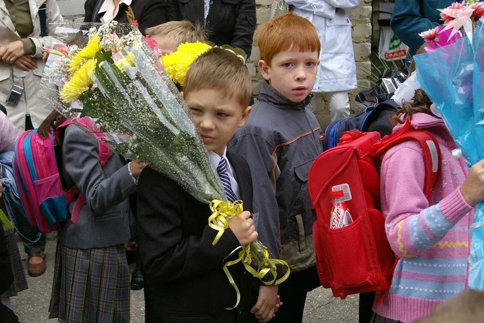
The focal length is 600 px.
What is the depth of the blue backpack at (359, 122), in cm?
311.7
